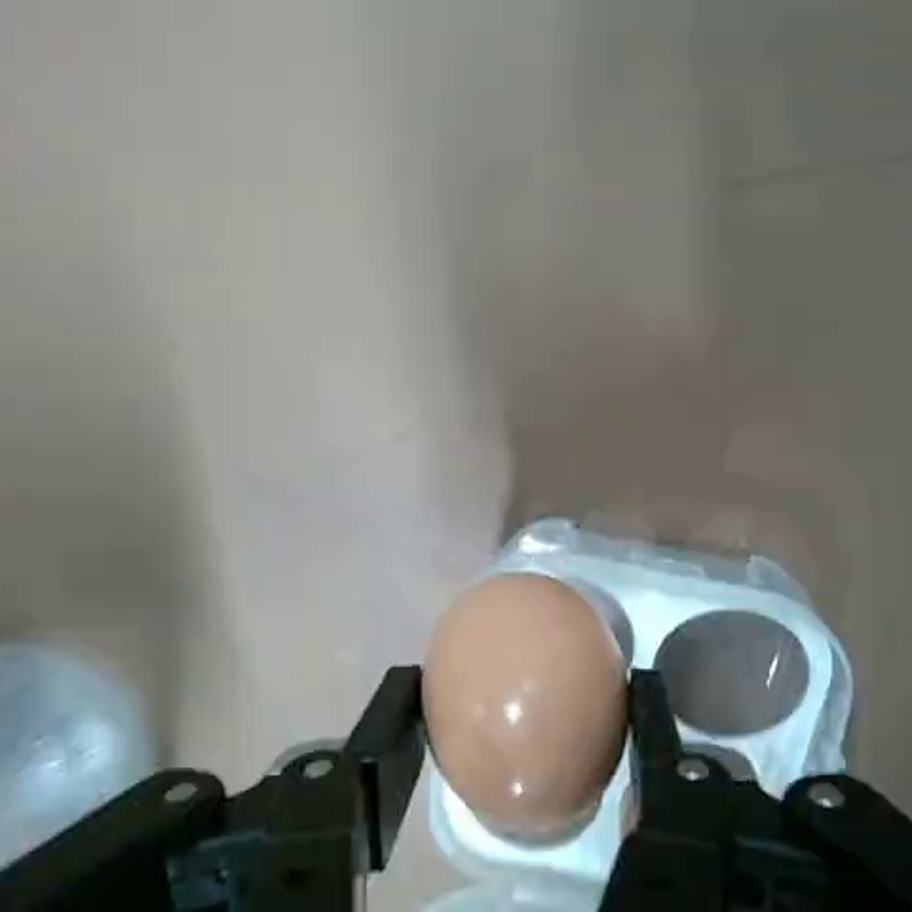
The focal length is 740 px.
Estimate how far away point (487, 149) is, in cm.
19.8
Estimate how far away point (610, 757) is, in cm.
13.9
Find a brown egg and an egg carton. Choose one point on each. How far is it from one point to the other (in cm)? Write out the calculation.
Brown egg: at (523, 664), depth ≈ 13.5 cm
Egg carton: at (650, 589), depth ≈ 19.5 cm
Offset across the image ≈ 3.0 cm
Depth offset = 19.5 - 13.5 = 6.0 cm
Total distance = √(offset across the image² + depth offset²) = √(3.0² + 6.0²) = 6.7 cm
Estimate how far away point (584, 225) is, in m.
0.20
